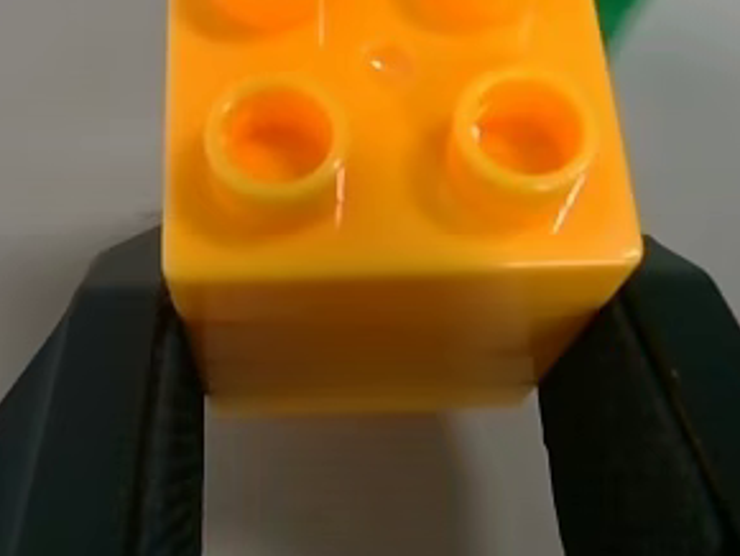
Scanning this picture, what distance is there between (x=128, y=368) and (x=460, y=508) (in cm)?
4.0

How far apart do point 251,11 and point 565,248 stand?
1.18 inches

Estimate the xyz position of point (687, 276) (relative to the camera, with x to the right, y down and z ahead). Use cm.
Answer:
(2.4, 0.0, 8.0)

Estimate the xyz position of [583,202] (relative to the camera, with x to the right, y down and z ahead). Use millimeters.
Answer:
(15, -6, 75)

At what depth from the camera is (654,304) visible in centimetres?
7.7

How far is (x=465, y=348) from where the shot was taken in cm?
8.4

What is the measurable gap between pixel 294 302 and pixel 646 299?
2.6 cm

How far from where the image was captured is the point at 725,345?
7.3 centimetres

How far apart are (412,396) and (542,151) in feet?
0.090

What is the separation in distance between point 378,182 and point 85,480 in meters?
0.029

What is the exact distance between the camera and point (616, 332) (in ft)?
0.255

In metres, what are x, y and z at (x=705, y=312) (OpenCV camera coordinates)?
(0.024, 0.002, 0.076)

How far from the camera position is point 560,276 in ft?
0.241

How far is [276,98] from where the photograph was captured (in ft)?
0.235

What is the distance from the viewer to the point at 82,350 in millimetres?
71

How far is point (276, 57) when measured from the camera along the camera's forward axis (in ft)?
0.256

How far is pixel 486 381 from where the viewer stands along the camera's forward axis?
0.091 meters
